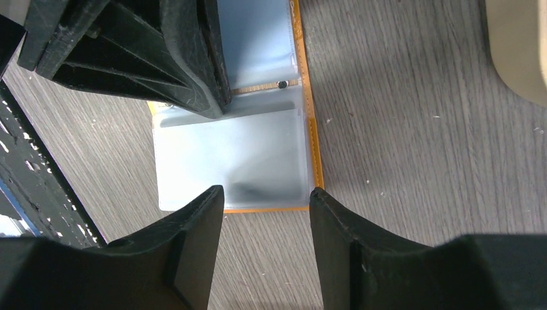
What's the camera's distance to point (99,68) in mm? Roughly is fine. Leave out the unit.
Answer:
99
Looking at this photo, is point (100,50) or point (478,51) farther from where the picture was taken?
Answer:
point (478,51)
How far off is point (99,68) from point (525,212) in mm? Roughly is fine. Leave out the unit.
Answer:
221
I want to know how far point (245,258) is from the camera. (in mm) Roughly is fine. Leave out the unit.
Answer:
215
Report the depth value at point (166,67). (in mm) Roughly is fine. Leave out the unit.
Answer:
112
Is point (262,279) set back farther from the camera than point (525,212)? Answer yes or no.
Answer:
Yes
